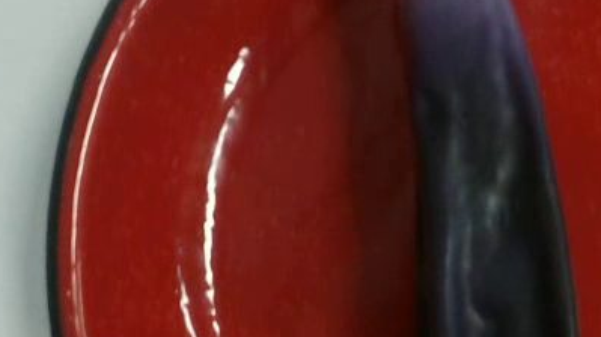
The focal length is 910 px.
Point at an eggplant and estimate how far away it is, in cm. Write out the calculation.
Location: (496, 322)
Edge pixels: (419, 211), (557, 196)
Size in pixels = √((557 - 419)² + (211 - 196)²) = 139 px
Real size ≈ 3.2 cm
Distance = focal length · real size / size in pixels = 910 · 3.2 / 139 = 20.9 cm
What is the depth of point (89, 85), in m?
0.224
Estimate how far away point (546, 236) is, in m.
0.209
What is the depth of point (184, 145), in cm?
23.5
